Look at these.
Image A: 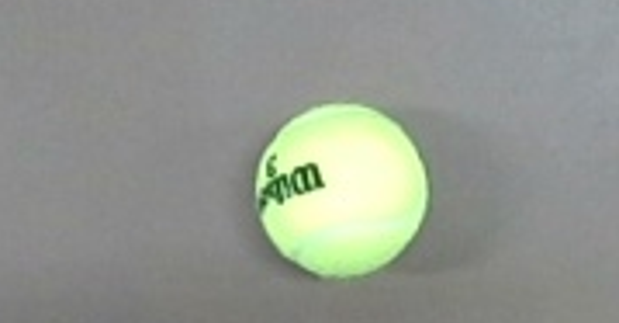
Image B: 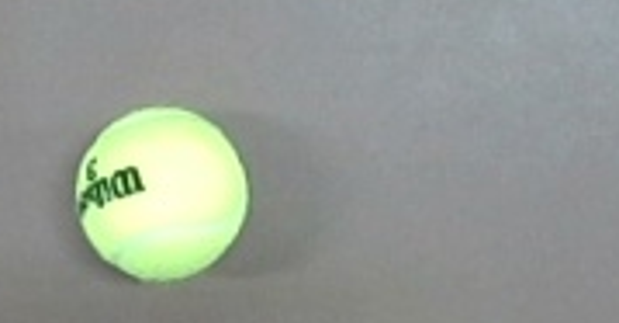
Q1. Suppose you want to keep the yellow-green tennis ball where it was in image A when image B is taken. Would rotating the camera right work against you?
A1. yes

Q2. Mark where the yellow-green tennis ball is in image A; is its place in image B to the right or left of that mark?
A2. left

